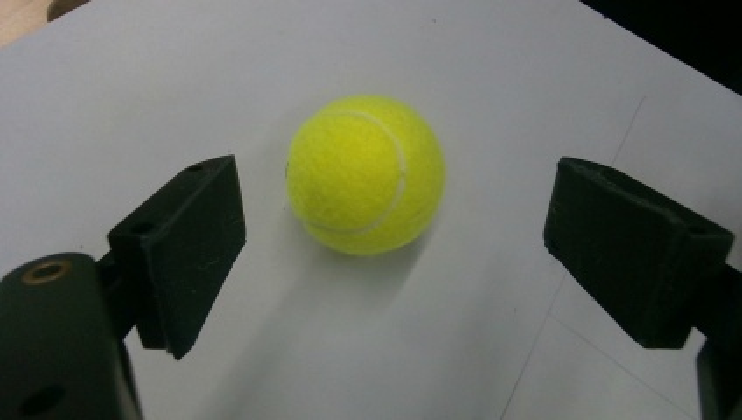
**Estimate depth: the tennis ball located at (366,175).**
Its depth is about 5 in.

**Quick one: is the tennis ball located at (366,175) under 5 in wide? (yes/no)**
yes

